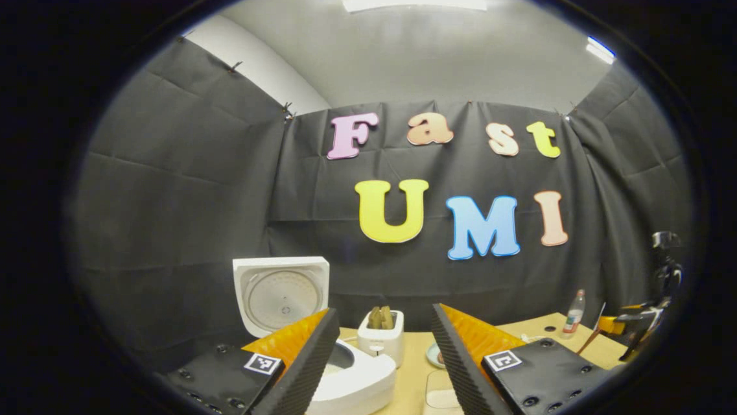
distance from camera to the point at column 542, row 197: 72.2 centimeters
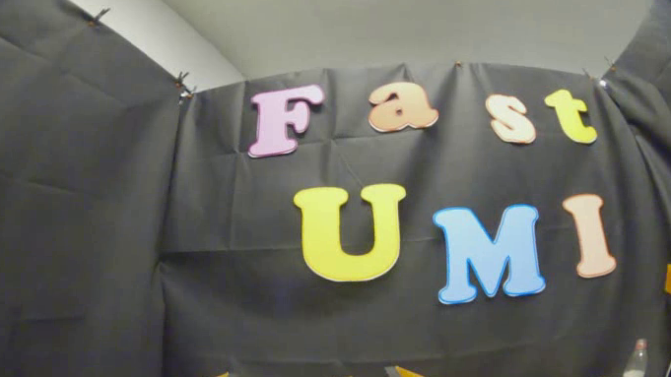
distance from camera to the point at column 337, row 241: 93.2 centimeters
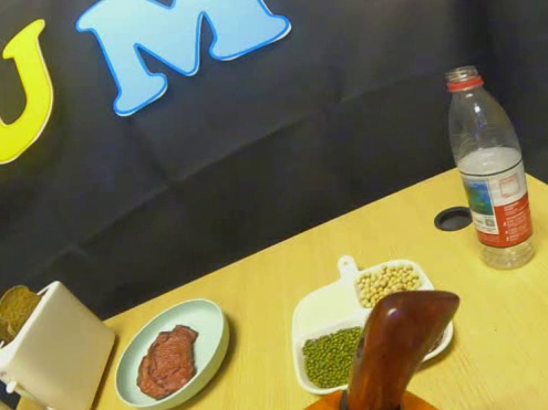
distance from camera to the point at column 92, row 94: 60.2 centimeters
